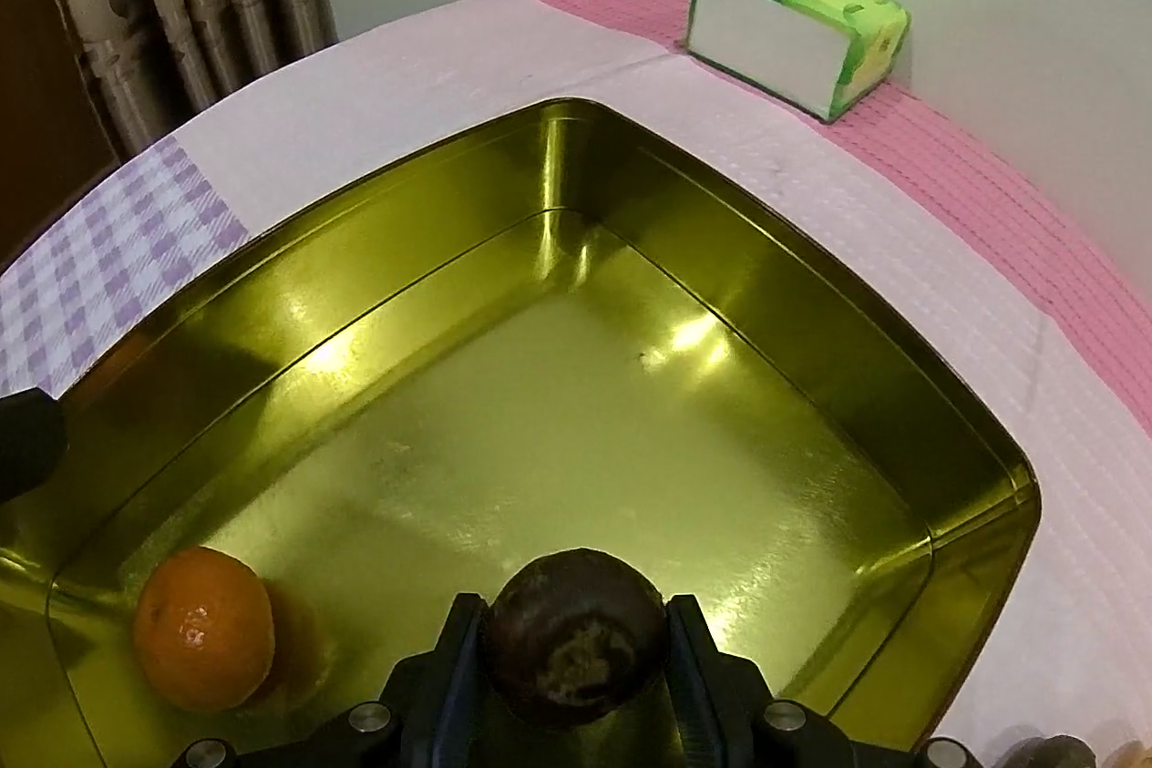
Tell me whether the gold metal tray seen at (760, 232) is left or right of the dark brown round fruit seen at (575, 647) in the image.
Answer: right
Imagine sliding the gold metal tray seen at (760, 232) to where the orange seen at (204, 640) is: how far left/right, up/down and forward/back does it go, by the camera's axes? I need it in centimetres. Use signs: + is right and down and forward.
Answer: (-12.6, +9.7, -3.6)
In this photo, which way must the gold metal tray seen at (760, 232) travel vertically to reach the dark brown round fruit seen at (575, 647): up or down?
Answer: down
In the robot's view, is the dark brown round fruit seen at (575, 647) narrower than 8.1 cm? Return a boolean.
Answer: true
